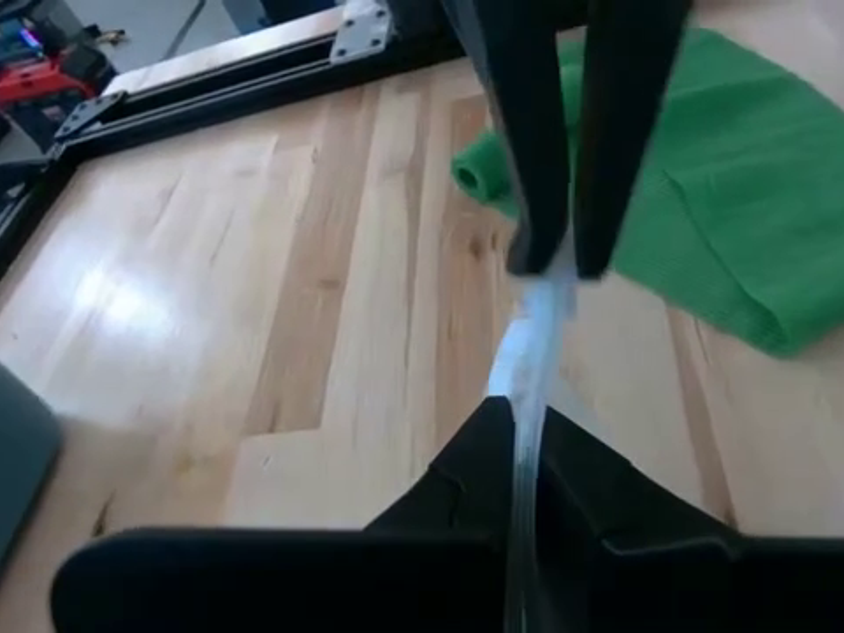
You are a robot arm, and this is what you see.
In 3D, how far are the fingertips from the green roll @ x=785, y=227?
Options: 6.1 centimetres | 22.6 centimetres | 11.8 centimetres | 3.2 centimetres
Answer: 22.6 centimetres
